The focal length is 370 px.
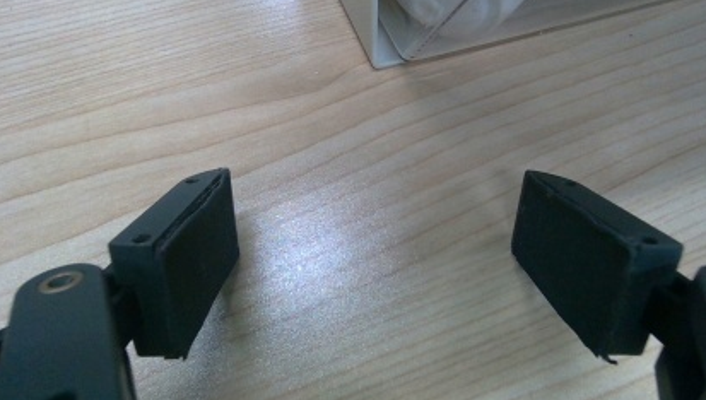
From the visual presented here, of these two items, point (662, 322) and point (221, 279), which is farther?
point (221, 279)

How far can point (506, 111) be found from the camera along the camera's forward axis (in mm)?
125

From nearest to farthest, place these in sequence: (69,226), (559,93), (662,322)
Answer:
(662,322) < (69,226) < (559,93)

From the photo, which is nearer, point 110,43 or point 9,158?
point 9,158

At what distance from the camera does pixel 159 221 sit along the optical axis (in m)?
0.068

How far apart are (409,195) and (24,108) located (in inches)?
5.07

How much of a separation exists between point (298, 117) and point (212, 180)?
0.046 metres

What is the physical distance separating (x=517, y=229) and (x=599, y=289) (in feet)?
0.112

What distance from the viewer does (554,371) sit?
92 mm

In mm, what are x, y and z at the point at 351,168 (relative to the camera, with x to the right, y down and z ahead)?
(-1, -10, 115)

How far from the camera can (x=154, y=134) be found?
0.118 m

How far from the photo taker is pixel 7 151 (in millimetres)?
115

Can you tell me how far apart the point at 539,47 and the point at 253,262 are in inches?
5.02

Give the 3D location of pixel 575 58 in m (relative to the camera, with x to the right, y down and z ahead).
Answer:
(0.082, -0.052, 0.136)

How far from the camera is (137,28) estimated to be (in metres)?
0.138

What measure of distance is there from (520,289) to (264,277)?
69mm

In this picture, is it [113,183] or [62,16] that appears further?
[62,16]

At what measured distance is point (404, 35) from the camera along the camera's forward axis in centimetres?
12.0

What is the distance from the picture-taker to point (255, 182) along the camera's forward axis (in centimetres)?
11.2

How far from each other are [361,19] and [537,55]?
0.066m

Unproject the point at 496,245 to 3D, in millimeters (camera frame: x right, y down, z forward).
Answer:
(41, 13, 105)

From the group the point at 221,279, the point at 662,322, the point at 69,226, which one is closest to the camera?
the point at 662,322

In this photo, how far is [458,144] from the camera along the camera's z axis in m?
0.119
